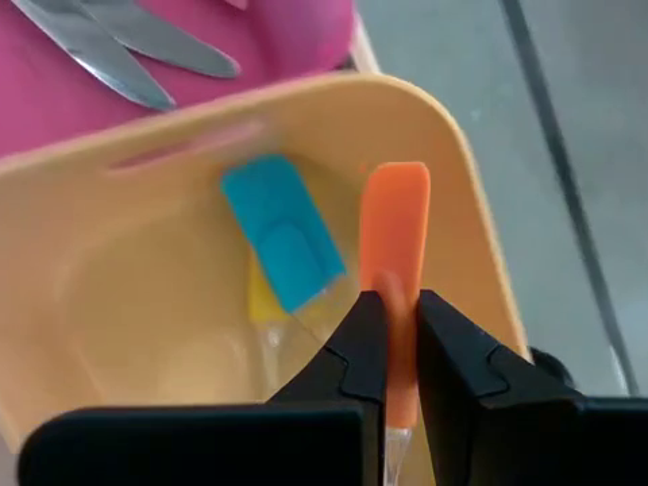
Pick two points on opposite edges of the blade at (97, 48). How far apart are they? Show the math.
Physical size ≈ 1.5 cm
Edges: (82, 65), (110, 36)
Size in pixels = √((110 − 82)² + (65 − 36)²) = 40 px
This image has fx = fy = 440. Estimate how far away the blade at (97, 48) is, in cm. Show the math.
Depth = focal length × physical size ÷ size in pixels = 440 × 1.5 ÷ 40 = 16.5 cm
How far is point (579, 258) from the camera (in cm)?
158.1
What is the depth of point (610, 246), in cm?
164.9
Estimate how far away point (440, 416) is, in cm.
7.8
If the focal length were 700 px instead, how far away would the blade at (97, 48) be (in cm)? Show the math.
Depth = focal length × physical size ÷ size in pixels = 700 × 1.5 ÷ 40 = 26.2 cm
